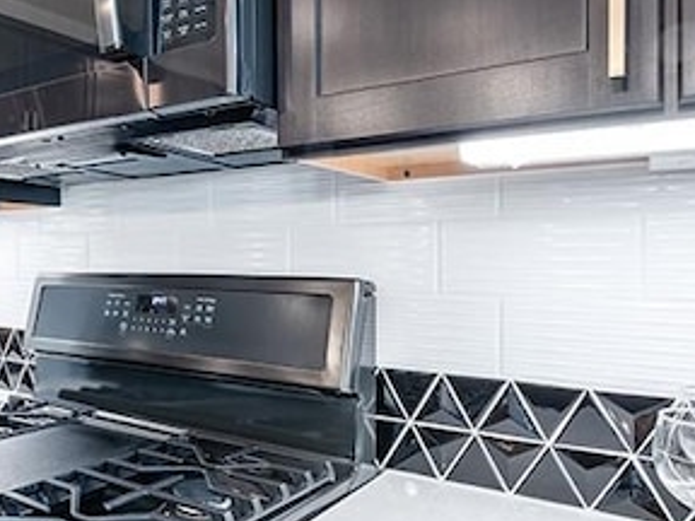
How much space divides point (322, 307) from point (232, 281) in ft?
0.61

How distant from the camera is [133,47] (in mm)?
880

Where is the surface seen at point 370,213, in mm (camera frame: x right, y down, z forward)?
(28, -76, 1182)

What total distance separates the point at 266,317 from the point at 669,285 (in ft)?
1.86

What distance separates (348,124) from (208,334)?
54 centimetres

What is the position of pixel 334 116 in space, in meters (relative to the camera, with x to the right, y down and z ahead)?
(-0.02, -0.17, 0.85)

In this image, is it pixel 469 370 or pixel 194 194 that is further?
pixel 194 194

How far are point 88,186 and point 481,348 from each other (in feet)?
2.93

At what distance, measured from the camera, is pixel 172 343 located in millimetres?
1260

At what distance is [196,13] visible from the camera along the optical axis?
0.85 metres

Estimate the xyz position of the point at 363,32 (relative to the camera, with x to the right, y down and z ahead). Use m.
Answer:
(0.01, -0.26, 0.83)

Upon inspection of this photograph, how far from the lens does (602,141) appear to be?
2.83 feet

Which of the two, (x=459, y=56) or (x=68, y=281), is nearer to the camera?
(x=459, y=56)

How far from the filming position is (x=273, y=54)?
2.91ft

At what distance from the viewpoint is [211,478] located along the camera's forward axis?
0.99m

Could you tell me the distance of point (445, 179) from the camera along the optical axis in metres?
1.13

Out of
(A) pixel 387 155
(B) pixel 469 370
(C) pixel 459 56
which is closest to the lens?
(C) pixel 459 56

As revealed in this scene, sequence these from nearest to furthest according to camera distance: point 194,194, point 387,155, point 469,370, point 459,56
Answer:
1. point 459,56
2. point 387,155
3. point 469,370
4. point 194,194

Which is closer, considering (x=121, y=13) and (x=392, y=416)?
(x=121, y=13)

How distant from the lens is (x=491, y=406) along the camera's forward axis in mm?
1096

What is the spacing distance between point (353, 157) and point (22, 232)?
1.03m

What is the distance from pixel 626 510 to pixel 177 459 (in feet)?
2.02

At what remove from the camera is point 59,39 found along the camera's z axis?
967 millimetres
